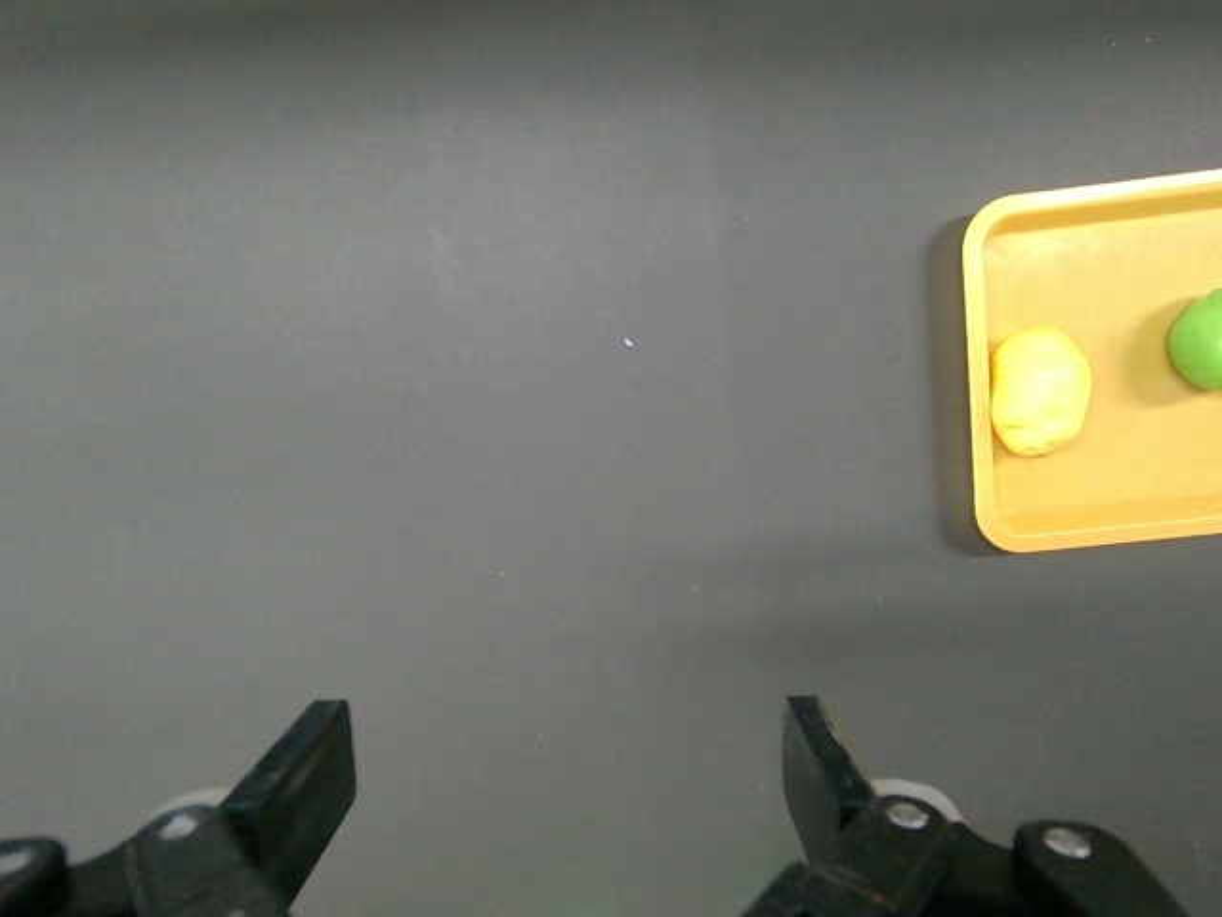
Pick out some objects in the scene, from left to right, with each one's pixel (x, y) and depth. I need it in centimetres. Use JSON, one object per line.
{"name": "yellow lemon", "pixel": [1041, 379], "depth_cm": 52.0}
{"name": "yellow tray", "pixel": [1112, 266], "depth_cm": 55.2}

